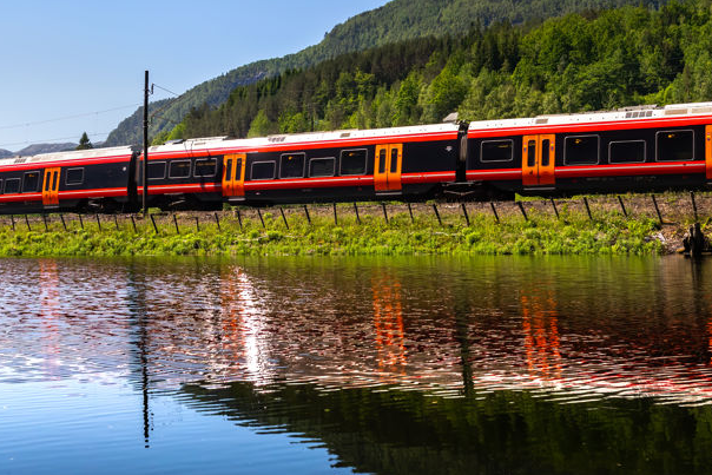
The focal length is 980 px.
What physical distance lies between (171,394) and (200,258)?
103ft

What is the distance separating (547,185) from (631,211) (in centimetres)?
375

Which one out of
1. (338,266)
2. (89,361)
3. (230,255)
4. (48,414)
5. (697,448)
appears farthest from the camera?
(230,255)

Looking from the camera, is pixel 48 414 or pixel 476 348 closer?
pixel 48 414

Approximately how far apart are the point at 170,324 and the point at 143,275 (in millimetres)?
14427

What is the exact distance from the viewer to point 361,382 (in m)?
12.5

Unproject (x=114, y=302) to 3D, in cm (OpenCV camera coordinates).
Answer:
(-585, 157, 2373)

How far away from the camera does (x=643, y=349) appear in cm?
1461

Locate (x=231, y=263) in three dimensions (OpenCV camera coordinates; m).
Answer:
(-4.96, 1.03, 39.02)

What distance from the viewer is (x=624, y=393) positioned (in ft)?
37.4

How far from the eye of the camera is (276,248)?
46.1 m

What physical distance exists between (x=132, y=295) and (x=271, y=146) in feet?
78.7

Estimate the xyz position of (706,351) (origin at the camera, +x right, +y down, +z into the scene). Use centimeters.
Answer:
(501, 163, 1419)

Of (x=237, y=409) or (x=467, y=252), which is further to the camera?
(x=467, y=252)

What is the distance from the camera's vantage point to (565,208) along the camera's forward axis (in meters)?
43.7

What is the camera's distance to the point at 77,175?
5532cm

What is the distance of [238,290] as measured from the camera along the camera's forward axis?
86.9 ft

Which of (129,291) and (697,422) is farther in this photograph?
(129,291)

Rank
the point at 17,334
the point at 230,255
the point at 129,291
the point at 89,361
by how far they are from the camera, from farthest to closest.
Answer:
the point at 230,255
the point at 129,291
the point at 17,334
the point at 89,361

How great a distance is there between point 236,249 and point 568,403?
37145 mm

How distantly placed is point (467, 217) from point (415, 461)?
36656 mm

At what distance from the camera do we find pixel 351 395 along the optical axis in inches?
458

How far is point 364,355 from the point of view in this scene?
48.5 feet
